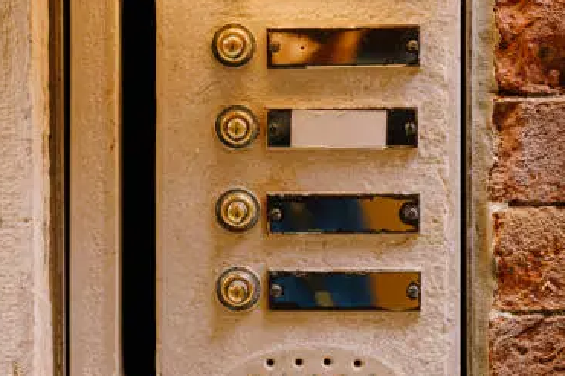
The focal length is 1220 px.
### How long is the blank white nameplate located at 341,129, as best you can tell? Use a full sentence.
End to end, the blank white nameplate located at 341,129 spans about 8.0 cm.

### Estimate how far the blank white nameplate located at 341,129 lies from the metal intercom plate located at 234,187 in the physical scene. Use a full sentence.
Measured point to point, the metal intercom plate located at 234,187 and the blank white nameplate located at 341,129 are 6.6 cm apart.

